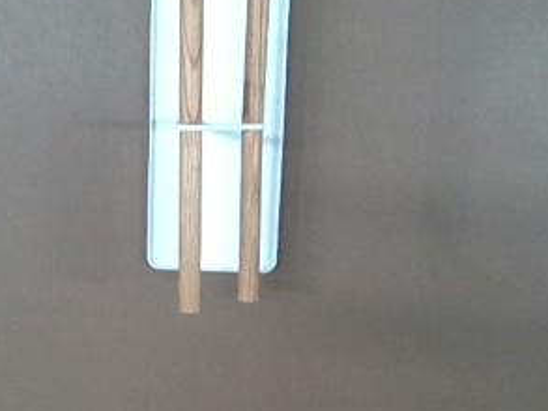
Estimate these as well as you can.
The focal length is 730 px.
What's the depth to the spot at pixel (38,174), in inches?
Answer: 22.7 in
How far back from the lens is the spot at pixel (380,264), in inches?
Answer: 24.0 in
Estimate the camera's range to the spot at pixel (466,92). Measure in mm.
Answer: 594 mm
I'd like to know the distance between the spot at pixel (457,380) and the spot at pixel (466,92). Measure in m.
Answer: 0.241 m
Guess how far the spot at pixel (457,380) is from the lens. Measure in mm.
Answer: 627 mm
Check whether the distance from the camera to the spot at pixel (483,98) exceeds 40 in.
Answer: no
